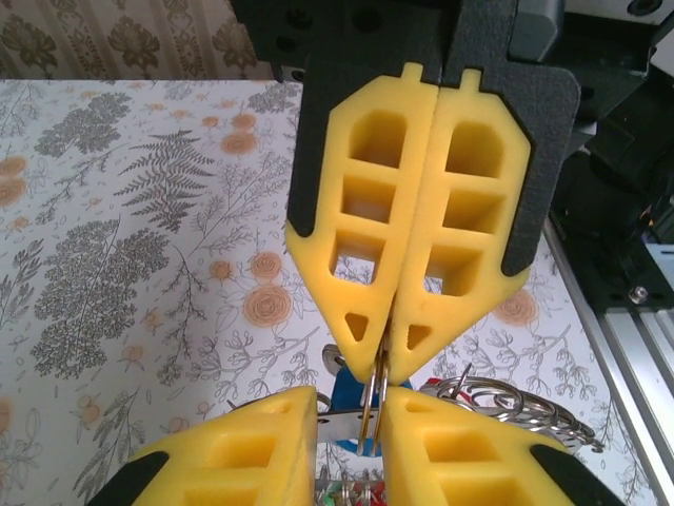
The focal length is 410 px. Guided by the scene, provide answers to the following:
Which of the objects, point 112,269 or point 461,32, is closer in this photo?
point 461,32

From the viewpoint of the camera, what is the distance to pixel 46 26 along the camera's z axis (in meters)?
0.54

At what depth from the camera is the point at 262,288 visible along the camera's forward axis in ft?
1.13

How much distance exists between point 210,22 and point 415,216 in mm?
577

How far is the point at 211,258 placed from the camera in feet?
1.19

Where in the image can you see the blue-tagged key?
(339, 399)

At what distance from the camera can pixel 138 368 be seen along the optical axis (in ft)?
0.99

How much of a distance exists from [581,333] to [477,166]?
0.979 feet

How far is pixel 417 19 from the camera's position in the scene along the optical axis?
0.08m

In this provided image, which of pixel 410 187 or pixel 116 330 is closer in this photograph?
pixel 410 187

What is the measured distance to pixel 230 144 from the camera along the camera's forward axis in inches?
18.20

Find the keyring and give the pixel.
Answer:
(506, 405)

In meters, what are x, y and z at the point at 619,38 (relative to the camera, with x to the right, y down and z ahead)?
(0.068, -0.052, 0.099)

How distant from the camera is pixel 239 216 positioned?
39.6 cm

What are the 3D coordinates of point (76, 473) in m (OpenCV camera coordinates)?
(-0.168, 0.140, 0.258)

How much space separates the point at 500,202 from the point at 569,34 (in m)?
0.05

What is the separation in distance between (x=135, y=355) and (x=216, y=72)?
0.45 metres

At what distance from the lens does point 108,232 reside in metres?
0.38

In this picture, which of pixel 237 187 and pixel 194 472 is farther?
pixel 237 187
